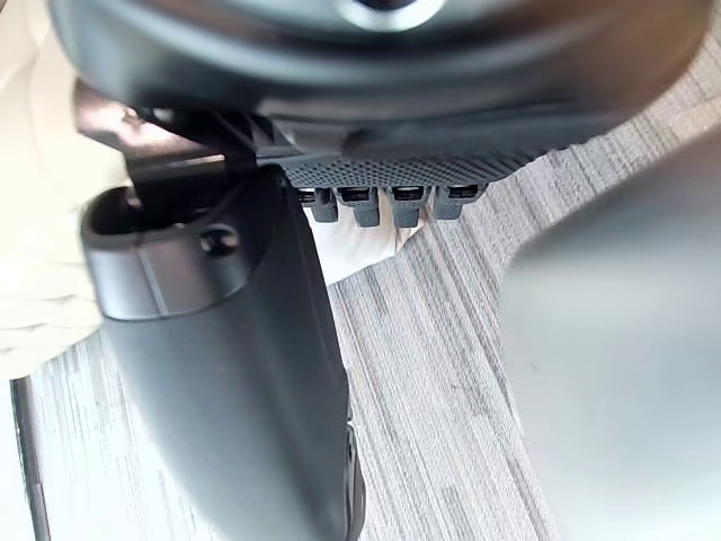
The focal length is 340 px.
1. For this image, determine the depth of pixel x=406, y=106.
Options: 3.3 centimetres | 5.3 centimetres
5.3 centimetres
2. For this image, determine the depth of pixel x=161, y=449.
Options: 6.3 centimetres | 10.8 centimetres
6.3 centimetres
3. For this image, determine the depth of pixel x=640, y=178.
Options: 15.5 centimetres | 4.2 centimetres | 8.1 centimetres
15.5 centimetres
